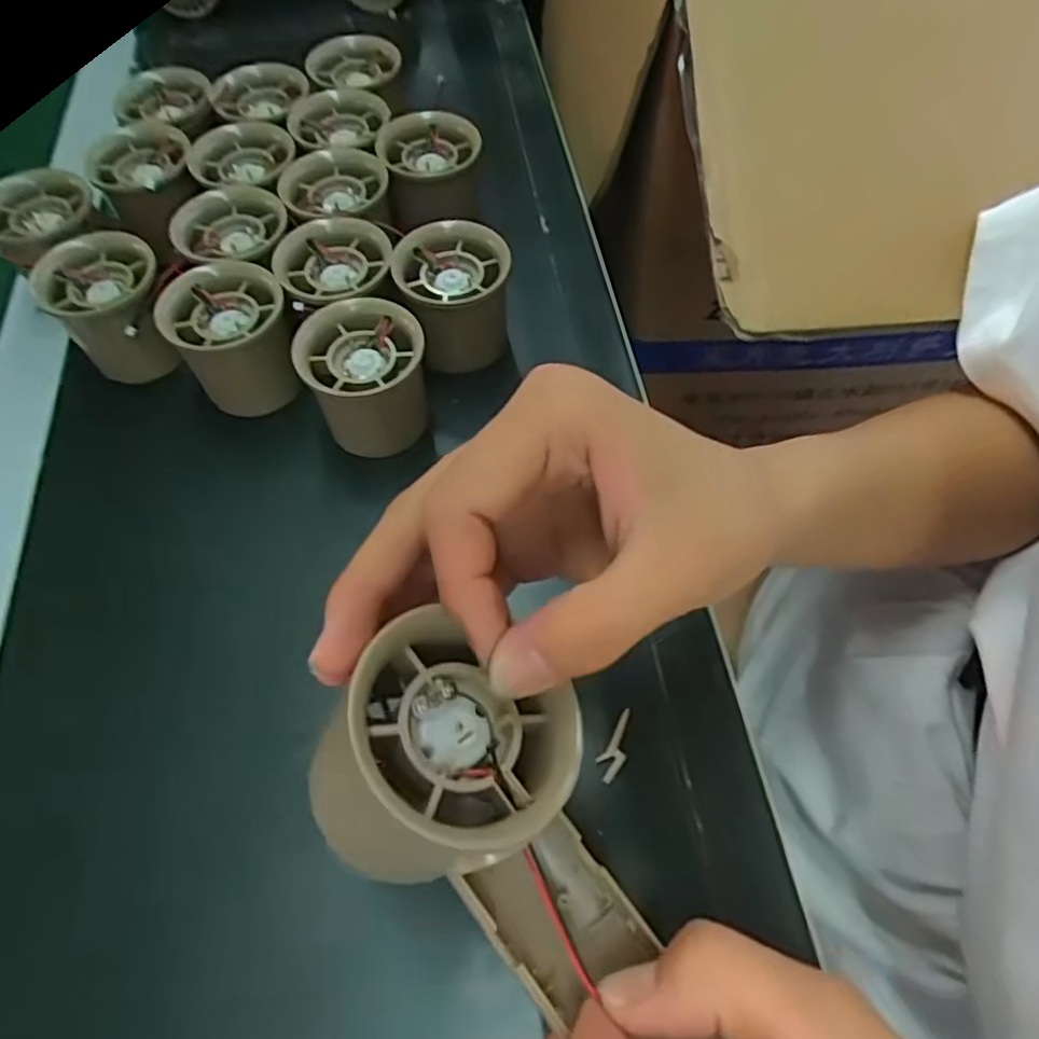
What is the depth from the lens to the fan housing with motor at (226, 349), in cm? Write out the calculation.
Edge pixels: (230, 260), (230, 415)
Actual size parallel to the image plane ≈ 7.6 cm
Size in pixels = 415 − 260 = 155 px
Focal length ≈ 690 px
Distance = focal length × actual size / size in pixels = 690 × 7.6 / 155 = 33.8 cm
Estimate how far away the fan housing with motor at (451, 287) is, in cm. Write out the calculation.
Edge pixels: (450, 219), (450, 375)
Actual size parallel to the image plane ≈ 7.9 cm
Size in pixels = 375 − 219 = 156 px
Distance = focal length × actual size / size in pixels = 690 × 7.9 / 156 = 34.9 cm
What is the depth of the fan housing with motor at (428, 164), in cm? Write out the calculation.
Edge pixels: (427, 110), (427, 224)
Actual size parallel to the image plane ≈ 6.3 cm
Size in pixels = 224 − 110 = 114 px
Distance = focal length × actual size / size in pixels = 690 × 6.3 / 114 = 38.1 cm
